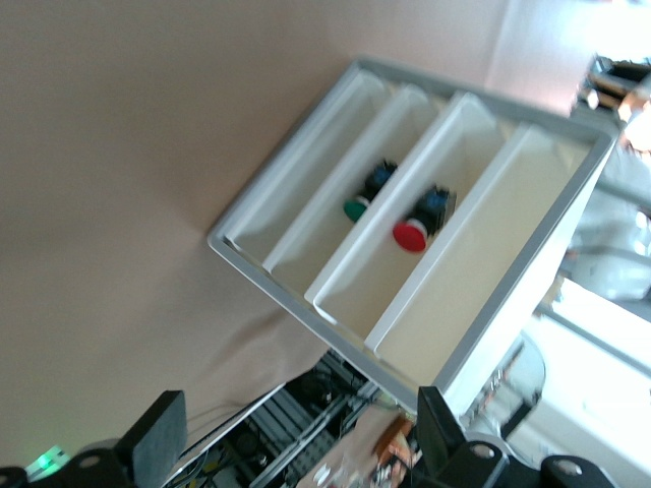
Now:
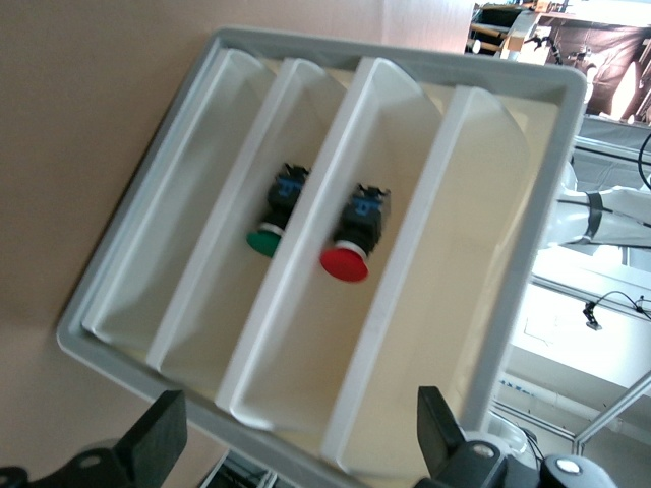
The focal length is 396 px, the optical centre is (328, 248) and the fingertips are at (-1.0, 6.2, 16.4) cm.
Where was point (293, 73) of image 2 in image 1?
[404, 95]
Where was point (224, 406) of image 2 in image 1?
[309, 299]
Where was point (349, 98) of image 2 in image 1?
[439, 120]
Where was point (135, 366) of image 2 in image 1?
[255, 267]
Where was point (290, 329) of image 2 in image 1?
[360, 272]
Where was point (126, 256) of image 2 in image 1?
[262, 198]
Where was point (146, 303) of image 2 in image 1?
[266, 234]
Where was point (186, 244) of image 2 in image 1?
[300, 202]
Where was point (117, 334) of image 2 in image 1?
[245, 248]
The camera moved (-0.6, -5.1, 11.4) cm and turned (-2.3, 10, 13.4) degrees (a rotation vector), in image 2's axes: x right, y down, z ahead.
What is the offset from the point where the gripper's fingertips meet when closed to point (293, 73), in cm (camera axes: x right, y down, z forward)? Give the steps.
In image 1: (404, 95)
Lens distortion: small
With the camera's turn undone = (404, 95) rotated by (2.3, -10, -13.4) degrees = (296, 73)
Shift in x = 296 − 293 = 3 px, too small to triangulate
Depth by eye ≈ 30.2 cm
Right of the camera = (x − centre x) × depth / focal length = (293 − 328) × 30.2 / 396 = -2.7 cm
Down from the camera = (y − centre y) × depth / focal length = (73 − 248) × 30.2 / 396 = -13.3 cm
Offset = (right, down, depth) − fingertips = (-2.7, -13.3, 30.2) − (-1.0, 6.2, 16.4) = (-1.7, -19.5, 13.8) cm
If I closed now, would that point be between the fingertips? no
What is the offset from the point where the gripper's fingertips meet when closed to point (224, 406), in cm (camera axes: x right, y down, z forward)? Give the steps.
In image 1: (309, 299)
Lens distortion: small
With the camera's turn undone = (309, 299) rotated by (2.3, -10, -13.4) degrees = (250, 295)
Shift in y = 295 − 406 = -111 px
Pixels from centre = 295 − 248 = 47 px
Depth = (focal length × move down − pixels from centre × move ahead) / shift = (396 × (-5.1) − 47 × 11.4) / (-111) = (-2019.6 − 535.8) / (-111) = -2555.4 / (-111) = 23.0 cm
Right of the camera = (x − centre x) × depth / focal length = (224 − 328) × 23.0 / 396 = -6.0 cm
Down from the camera = (y − centre y) × depth / focal length = (406 − 248) × 23.0 / 396 = 9.2 cm
Offset = (right, down, depth) − fingertips = (-6.0, 9.2, 23.0) − (-1.0, 6.2, 16.4) = (-5.0, 3.0, 6.6) cm
If I closed now, would that point be between the fingertips? no
